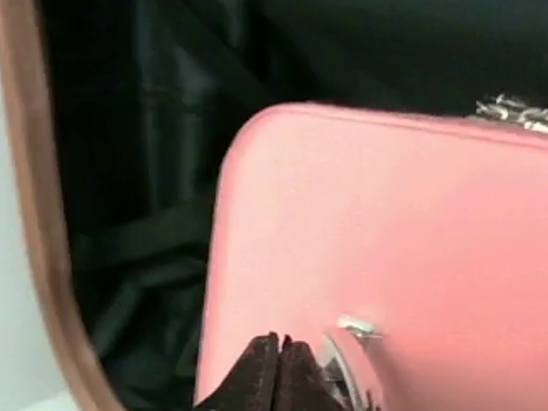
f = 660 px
small metal fitting pixel: [355, 326]
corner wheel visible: no
camera range to the point at [228, 86]: 36.7 centimetres
